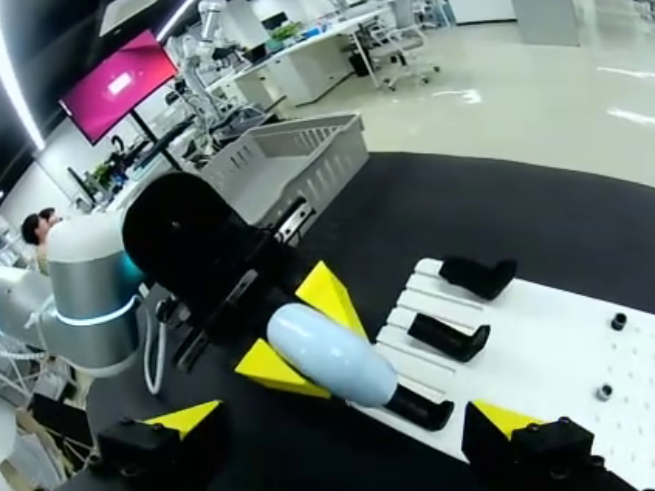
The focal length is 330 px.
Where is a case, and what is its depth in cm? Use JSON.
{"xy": [332, 355], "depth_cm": 11.5}
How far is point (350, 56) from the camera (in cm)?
332.5
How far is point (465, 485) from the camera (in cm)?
19.2
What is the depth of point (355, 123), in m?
0.438
